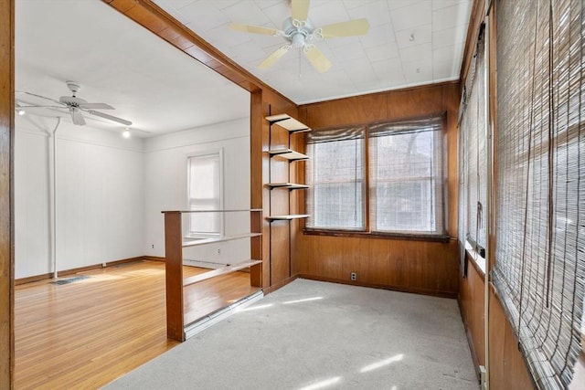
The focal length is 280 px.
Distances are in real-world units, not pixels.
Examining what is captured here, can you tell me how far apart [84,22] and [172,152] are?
12.4 ft

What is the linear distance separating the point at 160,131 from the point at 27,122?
2.03 m

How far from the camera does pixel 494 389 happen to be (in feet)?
4.80

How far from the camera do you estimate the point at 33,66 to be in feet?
10.2

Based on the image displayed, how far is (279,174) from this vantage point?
13.2 feet

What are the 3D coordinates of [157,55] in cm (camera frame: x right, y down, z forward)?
(-141, -146, 295)

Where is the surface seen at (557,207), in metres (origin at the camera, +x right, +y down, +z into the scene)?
(0.69, 0.03, 0.74)

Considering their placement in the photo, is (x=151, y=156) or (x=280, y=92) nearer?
(x=280, y=92)

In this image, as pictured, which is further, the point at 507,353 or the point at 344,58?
the point at 344,58

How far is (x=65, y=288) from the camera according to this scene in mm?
4191

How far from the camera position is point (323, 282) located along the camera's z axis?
420 cm

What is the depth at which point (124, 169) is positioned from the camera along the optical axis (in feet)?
19.9

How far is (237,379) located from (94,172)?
5.31 m

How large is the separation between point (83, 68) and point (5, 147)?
238 cm

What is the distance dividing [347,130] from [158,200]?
14.6ft

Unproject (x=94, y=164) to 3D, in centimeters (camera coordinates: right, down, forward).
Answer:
(-387, -59, 554)

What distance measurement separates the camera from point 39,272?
4672 millimetres

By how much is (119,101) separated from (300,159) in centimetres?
283

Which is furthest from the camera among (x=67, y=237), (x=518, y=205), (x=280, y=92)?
(x=67, y=237)

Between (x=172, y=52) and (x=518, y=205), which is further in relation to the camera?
(x=172, y=52)

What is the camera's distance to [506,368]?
1.22 meters

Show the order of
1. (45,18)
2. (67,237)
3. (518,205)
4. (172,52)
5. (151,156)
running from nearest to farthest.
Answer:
1. (518,205)
2. (45,18)
3. (172,52)
4. (67,237)
5. (151,156)

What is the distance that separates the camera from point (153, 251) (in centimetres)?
627
